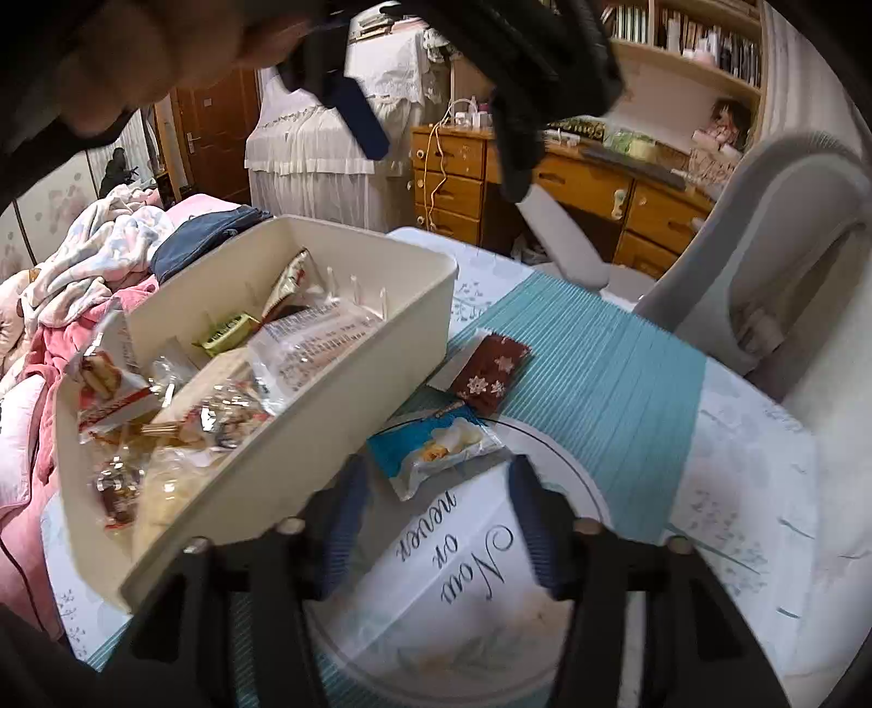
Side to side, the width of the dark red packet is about 0.039 meters.
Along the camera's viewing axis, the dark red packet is 0.254 meters out.
